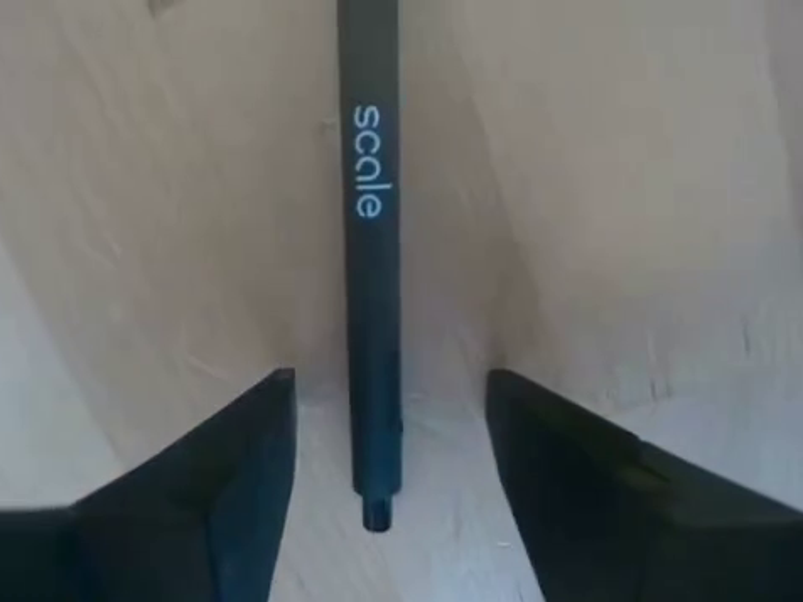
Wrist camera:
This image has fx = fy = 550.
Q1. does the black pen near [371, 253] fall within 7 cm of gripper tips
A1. Yes.

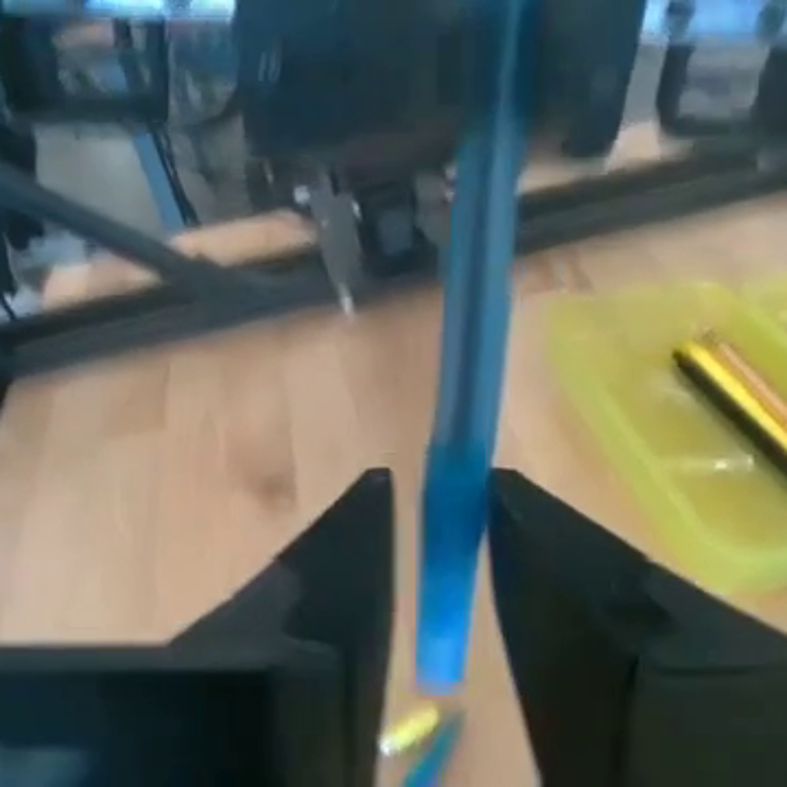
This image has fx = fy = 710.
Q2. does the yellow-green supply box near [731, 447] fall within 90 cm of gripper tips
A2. Yes.

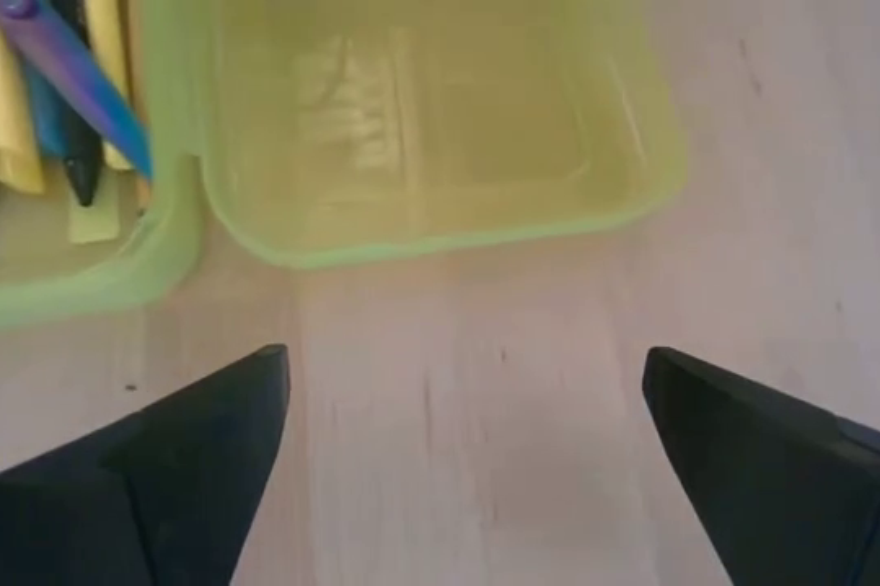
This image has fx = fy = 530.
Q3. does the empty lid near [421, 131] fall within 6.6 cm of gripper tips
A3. No.

